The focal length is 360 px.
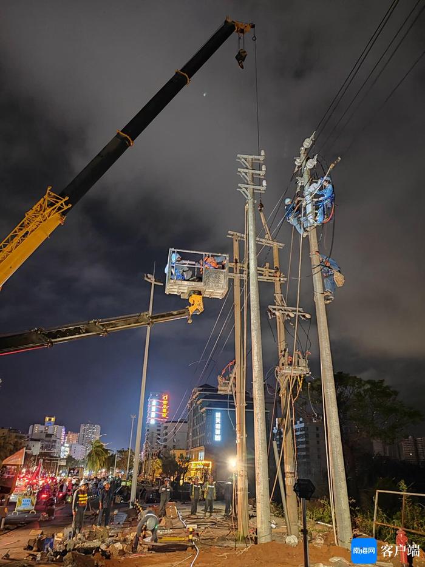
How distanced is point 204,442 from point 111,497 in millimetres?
46051

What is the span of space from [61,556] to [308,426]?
2243 inches

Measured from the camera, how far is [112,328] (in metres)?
13.4

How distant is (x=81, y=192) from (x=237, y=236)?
7581 mm

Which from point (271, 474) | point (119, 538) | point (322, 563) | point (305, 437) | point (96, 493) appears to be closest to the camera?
point (322, 563)

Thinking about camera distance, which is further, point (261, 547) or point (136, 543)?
point (136, 543)

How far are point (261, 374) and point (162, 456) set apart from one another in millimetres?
73349

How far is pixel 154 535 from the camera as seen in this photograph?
41.2 ft

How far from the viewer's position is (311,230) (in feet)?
38.8

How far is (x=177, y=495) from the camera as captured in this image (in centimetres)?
3114

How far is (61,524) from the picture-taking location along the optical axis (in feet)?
60.9

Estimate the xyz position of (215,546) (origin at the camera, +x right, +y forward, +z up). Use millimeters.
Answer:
(97, 12938, -9312)

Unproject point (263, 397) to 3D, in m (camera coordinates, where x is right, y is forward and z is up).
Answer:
(1.60, 11.51, -3.61)

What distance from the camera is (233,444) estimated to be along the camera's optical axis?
58688 mm

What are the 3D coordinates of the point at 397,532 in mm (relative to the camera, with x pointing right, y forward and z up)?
(5128, 10086, -6890)

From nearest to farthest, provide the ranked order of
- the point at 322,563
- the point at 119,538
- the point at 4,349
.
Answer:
the point at 322,563
the point at 4,349
the point at 119,538

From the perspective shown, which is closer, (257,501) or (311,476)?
(257,501)

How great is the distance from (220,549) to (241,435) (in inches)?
154

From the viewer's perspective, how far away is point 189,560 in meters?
10.8

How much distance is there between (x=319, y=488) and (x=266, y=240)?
2403 cm

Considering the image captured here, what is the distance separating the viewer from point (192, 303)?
15.6 m

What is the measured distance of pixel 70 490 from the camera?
103 feet
